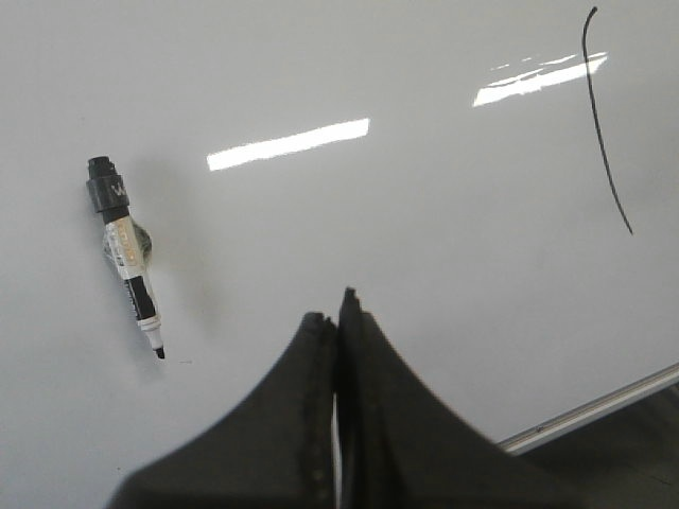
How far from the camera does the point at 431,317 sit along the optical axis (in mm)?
430

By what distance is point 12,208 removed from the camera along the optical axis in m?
0.344

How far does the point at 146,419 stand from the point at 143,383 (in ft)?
0.086

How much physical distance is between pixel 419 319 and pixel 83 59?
31.2cm

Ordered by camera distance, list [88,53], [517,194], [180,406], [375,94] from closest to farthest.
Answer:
[88,53], [180,406], [375,94], [517,194]

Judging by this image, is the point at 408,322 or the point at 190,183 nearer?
the point at 190,183

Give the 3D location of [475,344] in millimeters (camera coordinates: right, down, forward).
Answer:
(115, 96, 443)

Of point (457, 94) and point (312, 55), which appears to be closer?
point (312, 55)

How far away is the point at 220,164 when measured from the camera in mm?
380

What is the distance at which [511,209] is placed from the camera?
0.445 meters

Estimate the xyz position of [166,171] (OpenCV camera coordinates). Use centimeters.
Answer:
(-12.4, -4.2, 37.0)

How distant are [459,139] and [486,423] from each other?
0.800 feet

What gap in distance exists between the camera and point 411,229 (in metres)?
0.421

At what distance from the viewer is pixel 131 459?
0.370 meters

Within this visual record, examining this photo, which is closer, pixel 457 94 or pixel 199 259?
pixel 199 259

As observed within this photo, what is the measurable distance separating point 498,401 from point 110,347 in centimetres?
31.6

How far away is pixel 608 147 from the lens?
0.467 metres

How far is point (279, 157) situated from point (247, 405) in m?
0.324

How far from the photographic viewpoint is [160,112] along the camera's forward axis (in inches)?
14.48

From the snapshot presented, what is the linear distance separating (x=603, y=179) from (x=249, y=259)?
0.319m

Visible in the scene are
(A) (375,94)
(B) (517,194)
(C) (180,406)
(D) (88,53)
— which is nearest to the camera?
(D) (88,53)

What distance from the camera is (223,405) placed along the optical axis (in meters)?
0.386

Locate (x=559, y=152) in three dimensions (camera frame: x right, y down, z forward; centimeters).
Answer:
(19.0, -6.8, 45.4)
